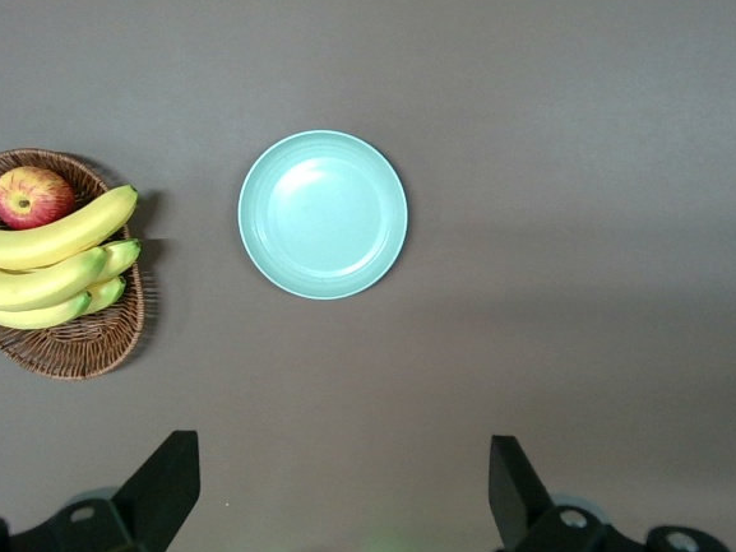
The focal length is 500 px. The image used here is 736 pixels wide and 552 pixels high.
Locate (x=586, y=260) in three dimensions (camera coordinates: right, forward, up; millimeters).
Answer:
(275, 617, 19)

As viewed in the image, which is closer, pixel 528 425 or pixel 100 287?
pixel 100 287

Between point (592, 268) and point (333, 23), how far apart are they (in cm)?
43.1

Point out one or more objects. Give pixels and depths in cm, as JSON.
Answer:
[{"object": "brown wicker basket", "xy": [66, 348], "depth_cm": 63.3}, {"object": "plate", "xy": [324, 213], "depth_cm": 60.2}]

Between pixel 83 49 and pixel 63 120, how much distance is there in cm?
8.5

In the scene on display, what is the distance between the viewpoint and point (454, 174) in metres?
0.595

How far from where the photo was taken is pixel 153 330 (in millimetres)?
639

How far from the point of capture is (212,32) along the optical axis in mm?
564

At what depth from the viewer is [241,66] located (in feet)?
1.876

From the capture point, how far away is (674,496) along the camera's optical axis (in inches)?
26.95

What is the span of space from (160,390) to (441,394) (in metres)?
0.374

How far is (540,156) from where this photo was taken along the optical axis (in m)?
0.591

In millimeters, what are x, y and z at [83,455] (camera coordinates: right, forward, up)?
(-389, 677, -246)

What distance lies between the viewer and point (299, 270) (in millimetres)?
611

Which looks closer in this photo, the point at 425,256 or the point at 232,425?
the point at 425,256

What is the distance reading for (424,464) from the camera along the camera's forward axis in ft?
2.219

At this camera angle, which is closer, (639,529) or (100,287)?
(100,287)

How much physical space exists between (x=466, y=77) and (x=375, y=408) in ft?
1.413
